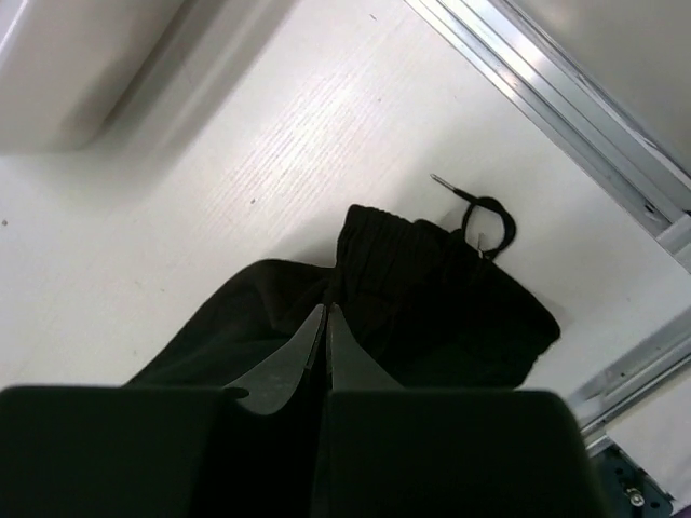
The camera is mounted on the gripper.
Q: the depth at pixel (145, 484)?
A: 2.9 centimetres
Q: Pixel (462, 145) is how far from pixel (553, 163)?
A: 6.6 centimetres
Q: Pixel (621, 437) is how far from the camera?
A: 33.3 centimetres
